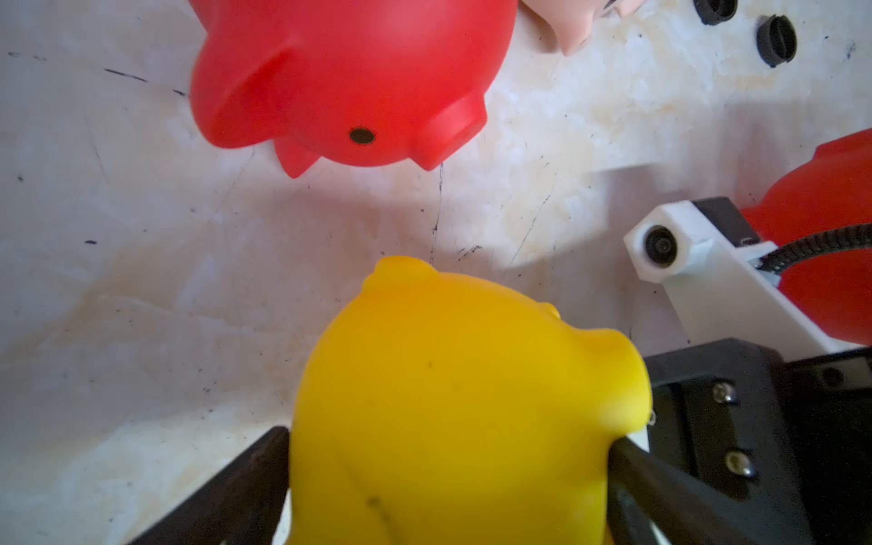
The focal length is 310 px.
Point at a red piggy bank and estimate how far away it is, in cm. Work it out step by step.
Pixel: (359, 80)
Edges: (191, 88), (487, 88)
Size in the image = 487 - 191 = 296 px
True size ~ 8.1 cm
Depth = focal length * true size / size in the image = 310 * 8.1 / 296 = 8.5 cm
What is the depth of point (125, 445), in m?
0.126
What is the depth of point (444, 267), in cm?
16.5
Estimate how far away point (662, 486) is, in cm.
6.8
